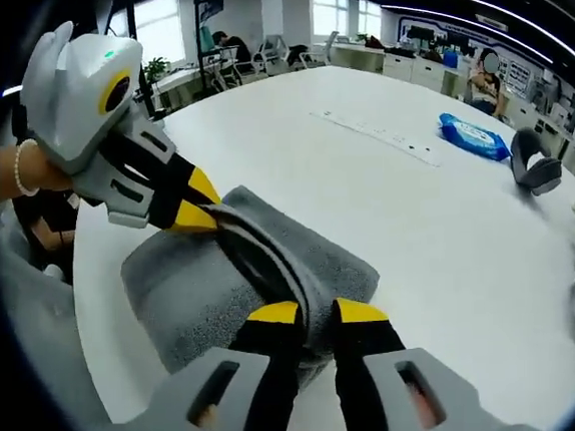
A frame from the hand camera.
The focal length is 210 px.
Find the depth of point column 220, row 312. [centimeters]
approximately 13.6 centimeters

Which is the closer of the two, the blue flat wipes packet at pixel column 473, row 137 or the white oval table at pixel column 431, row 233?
the white oval table

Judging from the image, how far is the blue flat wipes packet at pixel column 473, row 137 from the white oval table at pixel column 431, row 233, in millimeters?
approximately 302 millimeters

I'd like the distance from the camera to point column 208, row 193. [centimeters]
approximately 17.3 centimeters

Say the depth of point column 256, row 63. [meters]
approximately 3.075 meters

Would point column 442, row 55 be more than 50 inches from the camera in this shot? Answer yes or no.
yes

